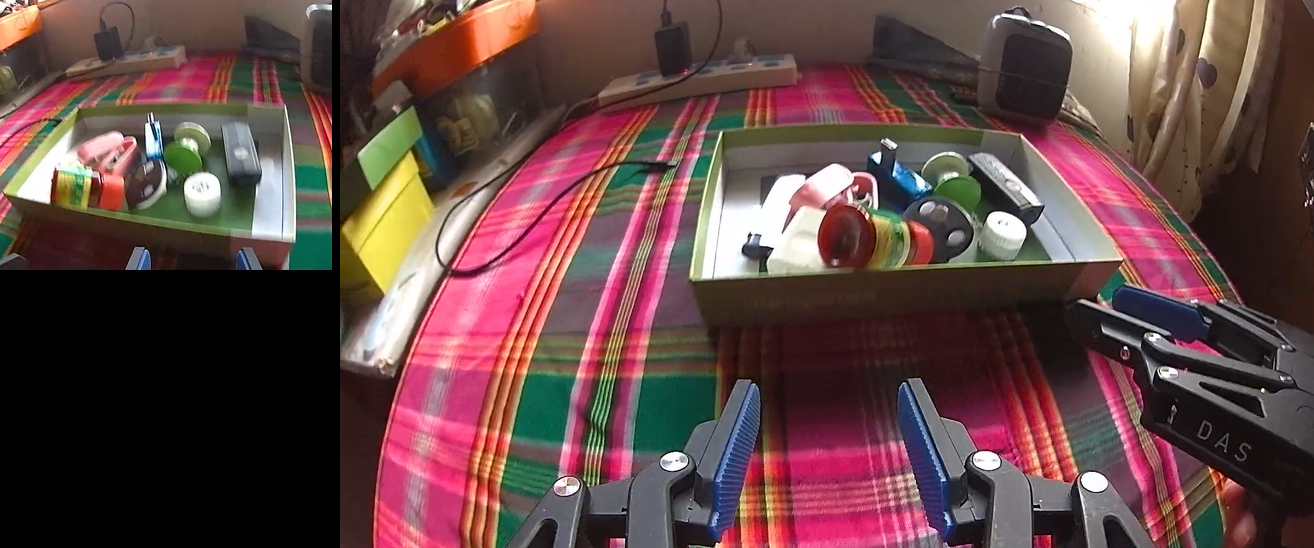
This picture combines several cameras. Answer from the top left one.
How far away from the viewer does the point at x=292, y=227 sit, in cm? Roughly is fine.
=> About 12 cm.
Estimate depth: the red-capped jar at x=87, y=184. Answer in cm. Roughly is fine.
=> I'd say 18 cm.
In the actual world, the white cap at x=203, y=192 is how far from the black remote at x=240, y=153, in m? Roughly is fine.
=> That's roughly 0.05 m.
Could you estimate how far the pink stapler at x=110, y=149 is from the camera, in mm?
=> It's about 239 mm away.
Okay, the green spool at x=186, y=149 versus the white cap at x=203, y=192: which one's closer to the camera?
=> The white cap is nearer the lens.
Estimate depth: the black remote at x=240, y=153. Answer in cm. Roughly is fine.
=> The black remote at x=240, y=153 sits about 20 cm away.
